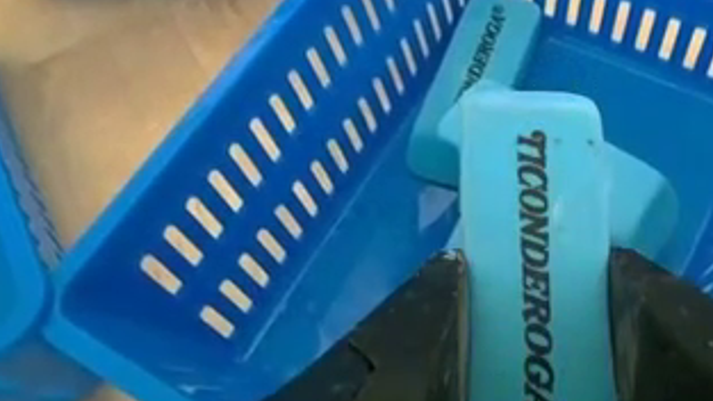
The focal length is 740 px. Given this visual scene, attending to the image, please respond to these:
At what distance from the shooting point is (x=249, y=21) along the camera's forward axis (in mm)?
236

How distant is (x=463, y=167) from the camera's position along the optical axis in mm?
104

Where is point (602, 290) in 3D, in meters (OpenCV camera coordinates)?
(0.034, 0.012, 0.097)

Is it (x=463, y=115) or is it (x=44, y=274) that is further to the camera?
(x=44, y=274)

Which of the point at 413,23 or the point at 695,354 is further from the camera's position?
the point at 413,23

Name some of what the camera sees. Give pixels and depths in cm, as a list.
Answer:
- light-blue oblong eraser [527,297]: 9.8 cm

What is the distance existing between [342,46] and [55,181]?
0.096m

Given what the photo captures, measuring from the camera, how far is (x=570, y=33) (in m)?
0.204

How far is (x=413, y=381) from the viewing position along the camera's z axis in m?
0.067

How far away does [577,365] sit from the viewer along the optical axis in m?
0.096

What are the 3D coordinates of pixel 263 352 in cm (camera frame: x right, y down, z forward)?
(-2.2, 3.6, 18.4)

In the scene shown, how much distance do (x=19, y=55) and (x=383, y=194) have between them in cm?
12.9

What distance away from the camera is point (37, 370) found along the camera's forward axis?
0.509 ft

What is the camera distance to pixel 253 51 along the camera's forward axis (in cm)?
15.3

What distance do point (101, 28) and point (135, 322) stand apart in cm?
12.7

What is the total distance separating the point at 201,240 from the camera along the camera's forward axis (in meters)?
0.161

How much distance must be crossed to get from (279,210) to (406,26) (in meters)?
0.059
